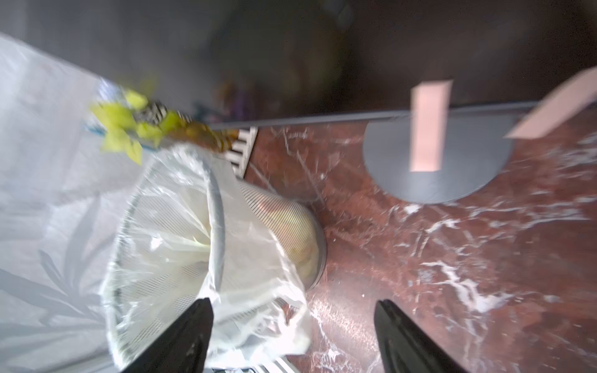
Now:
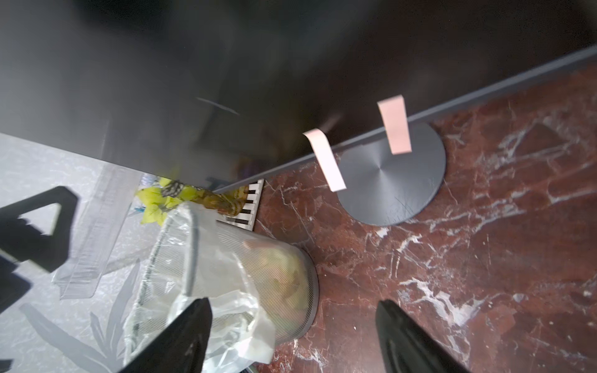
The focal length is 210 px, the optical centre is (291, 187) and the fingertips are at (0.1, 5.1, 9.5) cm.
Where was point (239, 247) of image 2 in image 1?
[257, 211]
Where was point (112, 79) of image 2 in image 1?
out of view
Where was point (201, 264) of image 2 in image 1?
[232, 246]
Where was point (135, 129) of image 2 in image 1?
out of view
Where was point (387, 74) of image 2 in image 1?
out of view
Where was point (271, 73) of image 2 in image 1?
out of view
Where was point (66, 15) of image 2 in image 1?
out of view
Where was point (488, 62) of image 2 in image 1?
out of view
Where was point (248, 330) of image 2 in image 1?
[288, 324]
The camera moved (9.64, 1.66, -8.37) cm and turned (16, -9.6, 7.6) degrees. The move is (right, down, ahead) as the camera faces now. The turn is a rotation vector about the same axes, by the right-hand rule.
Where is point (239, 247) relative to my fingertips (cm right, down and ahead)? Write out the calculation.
In image 1: (257, 211)
Lens distortion: small
With the camera's turn undone = (257, 211) rotated by (-16, 9.6, -7.6) degrees = (299, 276)
Disparity in x = 299 - 239 = 60 px
Pixels from centre = 299 - 291 = 8 px
Depth = (focal length * move right - pixels from centre * move ahead) / disparity = (210 * 9.64 - 8 * (-8.37)) / 60 = (2024.4 - (-66.96)) / 60 = 2091.36 / 60 = 34.9 cm
Right of the camera ≈ -8.7 cm
Down from the camera ≈ 9.2 cm
Offset = (right, down, depth) - fingertips = (-8.7, 9.2, 34.9) - (0.1, 5.1, 9.5) = (-8.8, 4.1, 25.4) cm
Between the fingers? no
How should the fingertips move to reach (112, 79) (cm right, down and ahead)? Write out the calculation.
In image 1: out of view, so can't triangulate
Estimated depth ≈ 17.9 cm
Right of the camera ≈ -15.4 cm
Down from the camera ≈ -8.7 cm
Offset = (right, down, depth) - fingertips = (-15.4, -8.7, 17.9) - (0.1, 5.1, 9.5) = (-15.5, -13.8, 8.4) cm
Between the fingers? no
